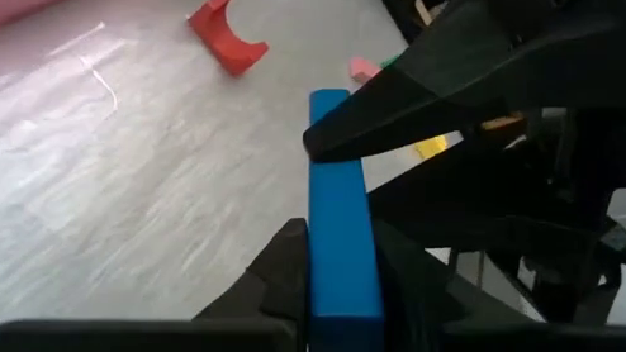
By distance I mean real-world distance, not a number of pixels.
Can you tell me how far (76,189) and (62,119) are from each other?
0.142ft

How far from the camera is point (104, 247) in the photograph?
0.771 feet

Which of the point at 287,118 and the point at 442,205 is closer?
the point at 442,205

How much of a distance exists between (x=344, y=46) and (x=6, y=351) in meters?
0.511

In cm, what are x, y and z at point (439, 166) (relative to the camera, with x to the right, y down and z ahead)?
(4.9, -0.4, 16.3)

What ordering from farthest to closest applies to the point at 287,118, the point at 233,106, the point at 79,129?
the point at 287,118 → the point at 233,106 → the point at 79,129

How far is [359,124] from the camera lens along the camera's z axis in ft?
0.397

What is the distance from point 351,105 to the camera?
12.6 cm

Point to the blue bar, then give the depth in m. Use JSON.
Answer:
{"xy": [338, 242], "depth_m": 0.095}

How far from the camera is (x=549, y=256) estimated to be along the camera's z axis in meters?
0.142

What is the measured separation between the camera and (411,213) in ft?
0.480

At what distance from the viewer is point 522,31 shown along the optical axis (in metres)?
0.118

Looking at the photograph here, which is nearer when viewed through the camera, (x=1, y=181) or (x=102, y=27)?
(x=1, y=181)

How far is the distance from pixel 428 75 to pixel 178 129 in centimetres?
21.9

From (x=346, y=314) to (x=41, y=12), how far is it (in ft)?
0.884

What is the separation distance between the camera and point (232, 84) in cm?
34.8

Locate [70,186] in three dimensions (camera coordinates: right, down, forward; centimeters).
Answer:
(-14.1, 0.6, 22.8)

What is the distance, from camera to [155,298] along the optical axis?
25.0 cm
